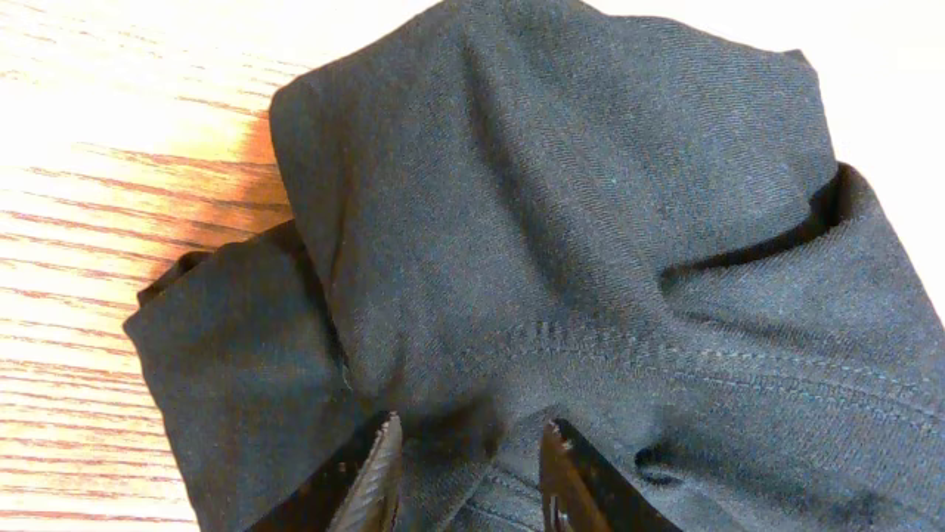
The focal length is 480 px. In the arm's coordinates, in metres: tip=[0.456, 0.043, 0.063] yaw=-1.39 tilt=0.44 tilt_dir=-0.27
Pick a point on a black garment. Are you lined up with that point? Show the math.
Black garment: pixel (588, 246)
Spot straight below the gripper: (460, 418)
Offset right in the picture: about 0.023 m
Offset up in the picture: about 0.037 m
Picture right, in the arm's axes = (cos(yaw), sin(yaw)) = (cos(-1.39), sin(-1.39)) = (0.180, -0.984)
Picture up, in the arm's axes = (-sin(yaw), cos(yaw)) = (0.984, 0.180)
Move = offset right * picture right + offset up * picture up = 0.023 * (0.180, -0.984) + 0.037 * (0.984, 0.180) = (0.041, -0.016) m
New position = tip + move = (0.456, 0.043) + (0.041, -0.016) = (0.497, 0.027) m
Distance to move = sqrt(0.041^2 + (-0.016)^2) = 0.044 m
Lined up (within 0.02 m)? 0.044 >= 0.02, so no
